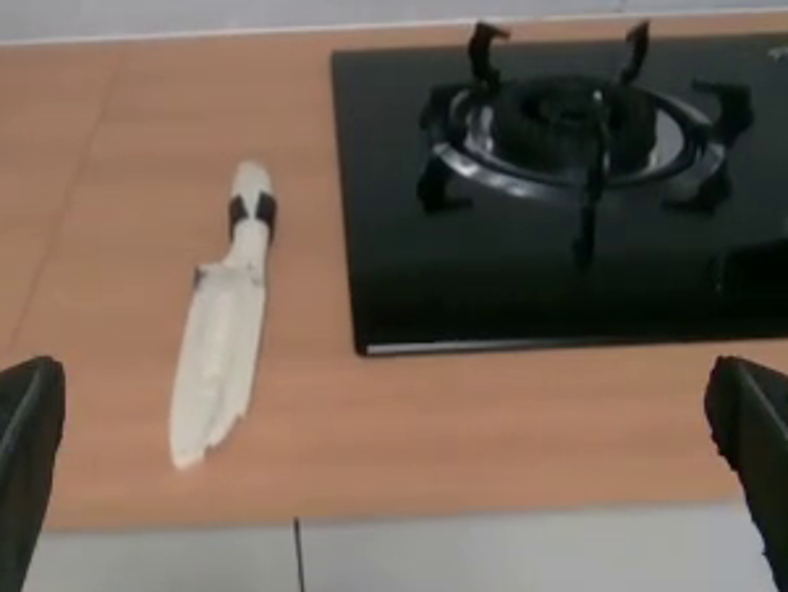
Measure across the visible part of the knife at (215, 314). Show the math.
True span ≈ 3.9 cm
Edge pixels: (190, 309), (262, 324)
Span in the image = √((262 - 190)² + (324 - 309)²) = 74 px
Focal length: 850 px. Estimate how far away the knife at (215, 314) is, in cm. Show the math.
Depth = focal length · true span / span in the image = 850 · 3.9 / 74 = 44.8 cm
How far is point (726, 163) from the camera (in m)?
0.542
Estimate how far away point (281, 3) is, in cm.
77.6
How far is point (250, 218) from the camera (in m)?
0.502
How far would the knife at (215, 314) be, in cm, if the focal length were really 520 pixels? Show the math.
Depth = focal length · true span / span in the image = 520 · 3.9 / 74 = 27.4 cm
